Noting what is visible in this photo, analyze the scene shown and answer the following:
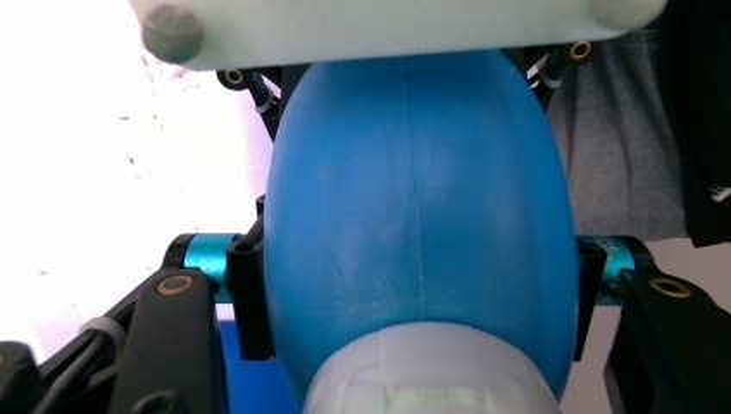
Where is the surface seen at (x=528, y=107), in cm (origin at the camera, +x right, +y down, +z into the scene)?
(3.4, -2.1, 7.8)

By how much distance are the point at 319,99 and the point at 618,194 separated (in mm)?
378

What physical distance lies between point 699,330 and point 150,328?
93 mm

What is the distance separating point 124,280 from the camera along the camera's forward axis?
0.324 m

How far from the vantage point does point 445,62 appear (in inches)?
3.00

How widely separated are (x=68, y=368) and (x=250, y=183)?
0.742 ft

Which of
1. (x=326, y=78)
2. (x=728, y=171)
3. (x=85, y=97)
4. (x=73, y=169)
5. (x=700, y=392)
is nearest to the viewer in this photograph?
(x=700, y=392)

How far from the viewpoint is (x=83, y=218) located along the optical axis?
0.306 metres

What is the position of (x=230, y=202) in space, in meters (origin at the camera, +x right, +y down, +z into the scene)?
(-0.105, -0.003, 0.290)

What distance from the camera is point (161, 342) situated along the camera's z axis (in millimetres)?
60

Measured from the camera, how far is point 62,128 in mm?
280

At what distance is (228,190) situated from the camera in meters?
0.286

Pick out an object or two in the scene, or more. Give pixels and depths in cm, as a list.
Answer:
- blue rubber bulb (418, 214): 6.9 cm
- pale grey collar (431, 380): 5.5 cm

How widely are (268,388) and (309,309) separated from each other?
0.225 meters

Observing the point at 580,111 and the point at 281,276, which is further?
the point at 580,111

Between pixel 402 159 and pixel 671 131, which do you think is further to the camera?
pixel 671 131

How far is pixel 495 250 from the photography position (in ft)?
0.227

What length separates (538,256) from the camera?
71mm
